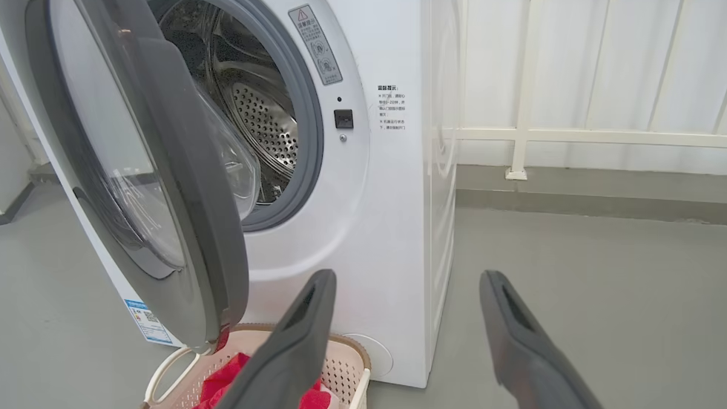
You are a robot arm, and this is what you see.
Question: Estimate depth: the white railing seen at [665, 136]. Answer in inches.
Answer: ~43.7 inches.

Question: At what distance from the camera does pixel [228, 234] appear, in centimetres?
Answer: ~27.7 centimetres.

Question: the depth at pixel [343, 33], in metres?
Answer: ~0.407 metres.

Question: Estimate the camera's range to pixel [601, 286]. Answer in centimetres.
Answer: ~82.6 centimetres.

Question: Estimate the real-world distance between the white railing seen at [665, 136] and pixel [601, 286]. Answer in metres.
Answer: ~0.634 metres.

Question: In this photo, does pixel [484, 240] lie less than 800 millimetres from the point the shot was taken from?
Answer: Nope.

